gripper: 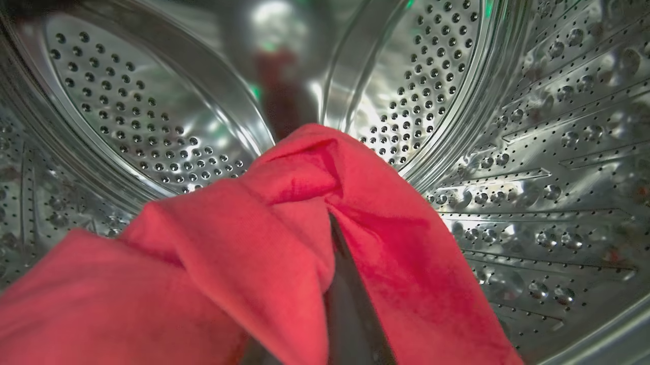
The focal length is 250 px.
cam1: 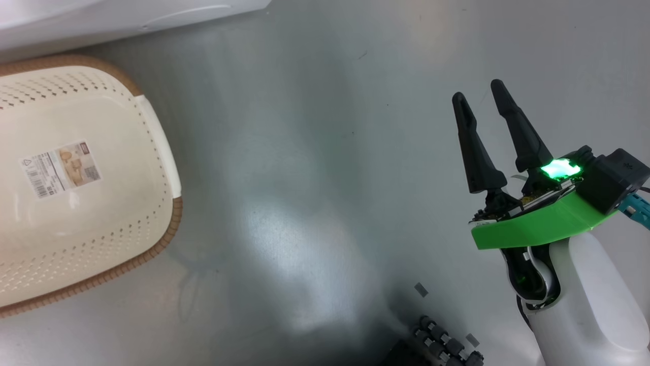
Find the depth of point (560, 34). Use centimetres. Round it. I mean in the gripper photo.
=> 21
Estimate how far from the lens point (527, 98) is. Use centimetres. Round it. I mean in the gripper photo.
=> 24
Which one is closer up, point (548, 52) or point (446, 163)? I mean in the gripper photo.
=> point (548, 52)
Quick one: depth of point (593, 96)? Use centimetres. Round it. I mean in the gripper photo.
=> 19
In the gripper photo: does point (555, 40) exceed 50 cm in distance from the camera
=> no
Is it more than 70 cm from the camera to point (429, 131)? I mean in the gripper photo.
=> no
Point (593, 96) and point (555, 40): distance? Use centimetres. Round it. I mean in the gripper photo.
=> 7
